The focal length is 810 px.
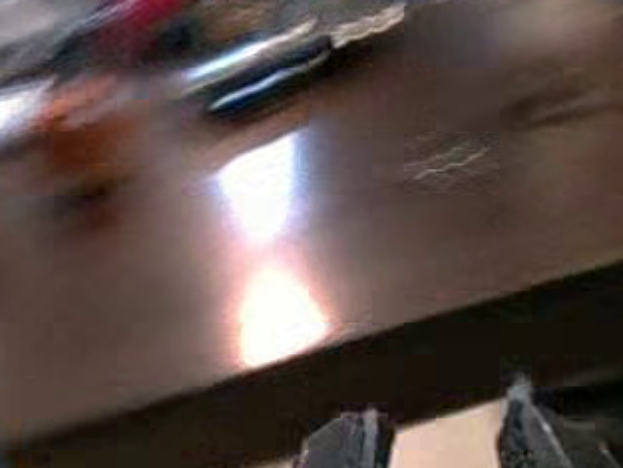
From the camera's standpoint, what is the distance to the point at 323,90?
0.858 m

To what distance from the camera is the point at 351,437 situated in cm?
9.9

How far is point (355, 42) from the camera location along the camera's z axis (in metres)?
0.989

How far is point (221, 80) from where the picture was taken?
0.992 m

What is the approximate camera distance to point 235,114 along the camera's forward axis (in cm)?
86.8

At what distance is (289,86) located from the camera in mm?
899

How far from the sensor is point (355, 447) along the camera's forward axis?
0.317ft

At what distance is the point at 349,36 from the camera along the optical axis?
1.021 meters

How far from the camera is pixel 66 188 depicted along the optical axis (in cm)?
82.2
